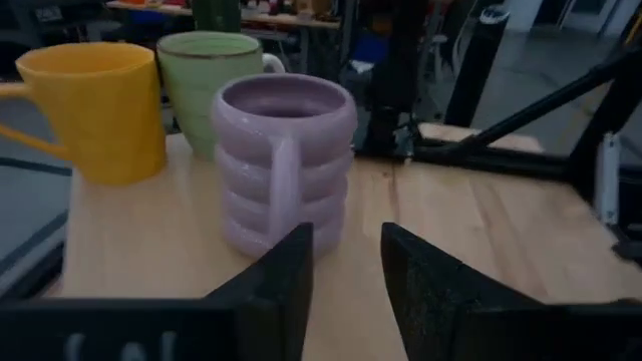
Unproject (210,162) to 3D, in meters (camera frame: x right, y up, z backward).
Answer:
(-0.108, 0.020, -0.310)

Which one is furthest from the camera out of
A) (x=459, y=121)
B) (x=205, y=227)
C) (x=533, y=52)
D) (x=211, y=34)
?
(x=533, y=52)

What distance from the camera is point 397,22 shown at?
48.1 centimetres

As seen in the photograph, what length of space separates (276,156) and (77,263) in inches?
6.00

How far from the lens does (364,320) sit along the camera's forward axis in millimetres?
188

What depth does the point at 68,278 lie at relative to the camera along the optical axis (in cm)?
19.1

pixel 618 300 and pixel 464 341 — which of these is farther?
pixel 618 300

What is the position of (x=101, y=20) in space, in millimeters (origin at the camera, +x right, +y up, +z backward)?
(-2236, 1647, -3249)

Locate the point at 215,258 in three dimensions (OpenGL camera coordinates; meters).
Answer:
(-0.072, -0.050, -0.215)

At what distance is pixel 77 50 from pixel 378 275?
0.299 m

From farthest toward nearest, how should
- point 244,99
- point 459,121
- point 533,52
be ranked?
point 533,52 > point 459,121 > point 244,99

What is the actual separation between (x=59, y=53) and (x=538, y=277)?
56.0 centimetres

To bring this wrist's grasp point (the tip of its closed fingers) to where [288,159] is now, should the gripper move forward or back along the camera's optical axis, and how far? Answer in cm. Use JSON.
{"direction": "forward", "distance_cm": 4.1}

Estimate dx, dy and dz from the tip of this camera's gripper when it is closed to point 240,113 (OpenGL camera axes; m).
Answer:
(-0.052, 0.054, -0.054)

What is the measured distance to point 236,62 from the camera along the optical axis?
26.1 cm

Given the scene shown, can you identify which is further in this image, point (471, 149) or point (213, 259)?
point (471, 149)

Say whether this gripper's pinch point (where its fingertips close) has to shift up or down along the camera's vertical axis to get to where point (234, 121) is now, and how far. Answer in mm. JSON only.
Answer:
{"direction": "up", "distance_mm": 50}

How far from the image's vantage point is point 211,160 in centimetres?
31.4

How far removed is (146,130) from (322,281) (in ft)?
0.617

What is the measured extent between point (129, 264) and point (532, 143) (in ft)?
2.608

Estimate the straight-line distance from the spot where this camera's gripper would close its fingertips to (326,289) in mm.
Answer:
106

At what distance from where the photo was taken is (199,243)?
0.737 feet

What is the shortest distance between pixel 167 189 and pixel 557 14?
6798 mm

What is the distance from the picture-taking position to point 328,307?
193 mm

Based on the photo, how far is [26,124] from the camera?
7.613ft

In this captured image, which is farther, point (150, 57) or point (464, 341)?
point (150, 57)

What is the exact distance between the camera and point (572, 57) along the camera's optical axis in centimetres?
451.8
